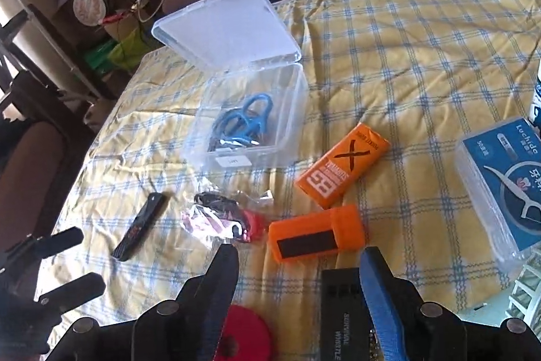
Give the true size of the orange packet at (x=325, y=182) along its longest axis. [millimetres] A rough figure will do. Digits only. 67
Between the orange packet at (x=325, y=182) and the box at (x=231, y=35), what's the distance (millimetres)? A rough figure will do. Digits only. 151
